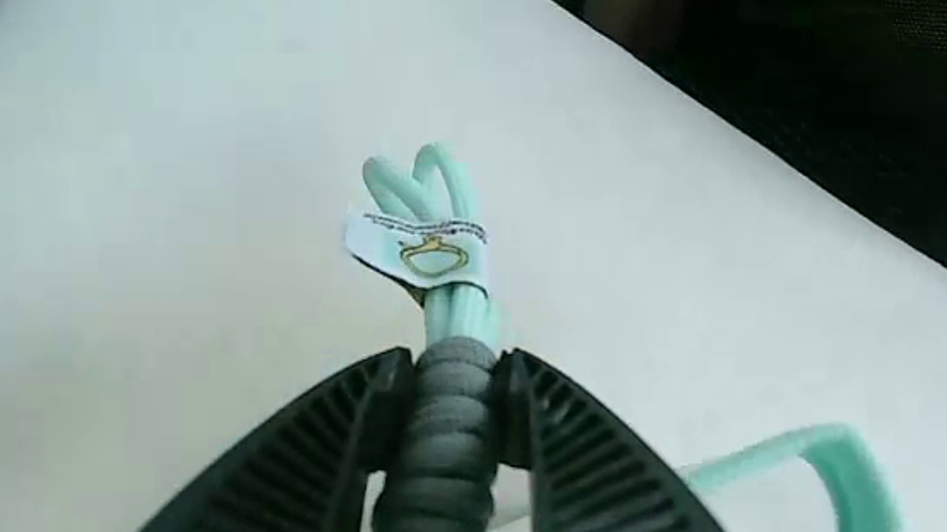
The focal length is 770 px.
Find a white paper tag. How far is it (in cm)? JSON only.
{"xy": [423, 254], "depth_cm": 15.4}
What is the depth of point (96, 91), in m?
0.44
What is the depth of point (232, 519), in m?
0.09
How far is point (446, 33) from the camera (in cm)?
50.1
